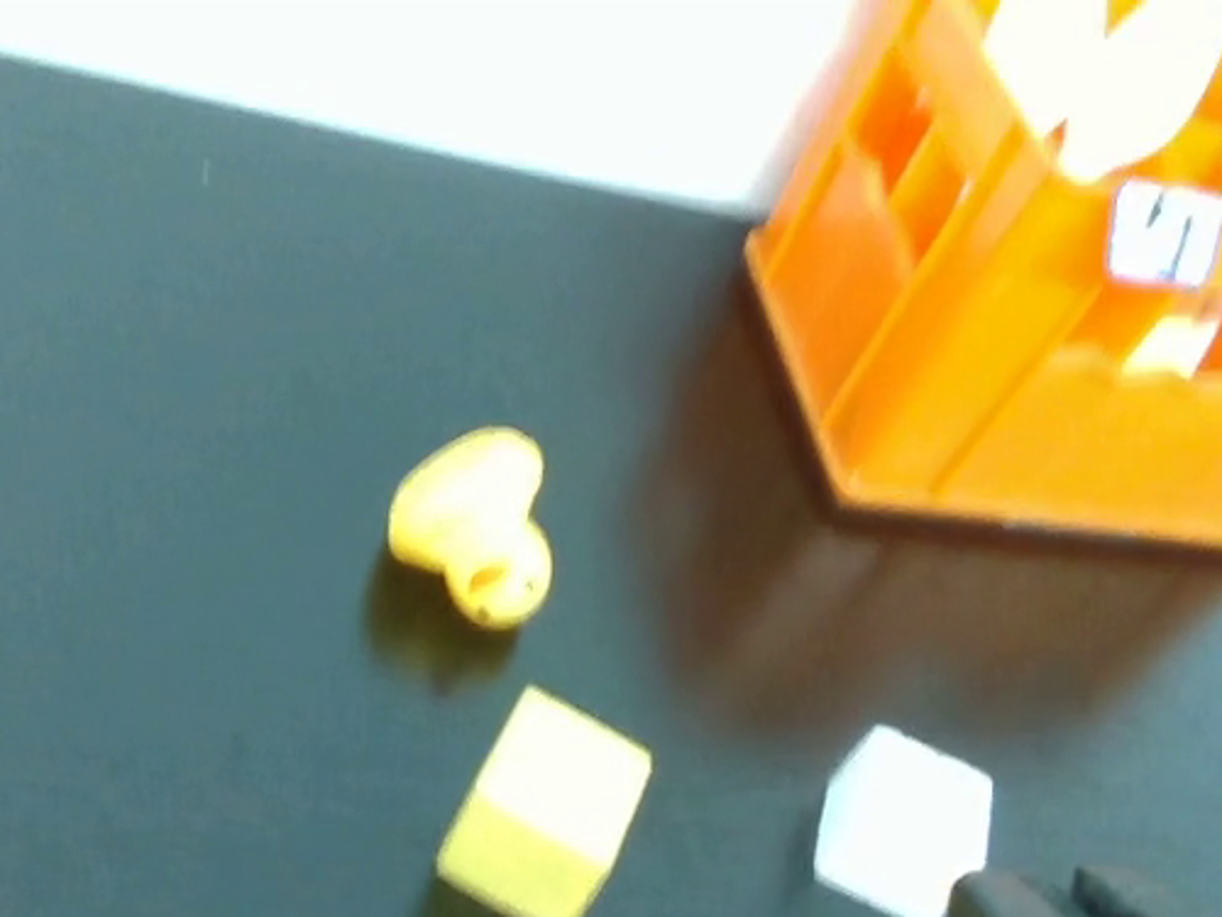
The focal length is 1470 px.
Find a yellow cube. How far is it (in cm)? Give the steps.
Position in the image: (531, 844)
Edges: (498, 909), (596, 723)
Size in pixels = sqrt((596 - 498)**2 + (909 - 723)**2) = 210 px
Real size ~ 5.3 cm
Distance = focal length * real size / size in pixels = 1470 * 5.3 / 210 = 37.1 cm
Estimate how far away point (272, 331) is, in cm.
48.6
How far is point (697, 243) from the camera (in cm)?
59.8
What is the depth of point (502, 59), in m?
0.556
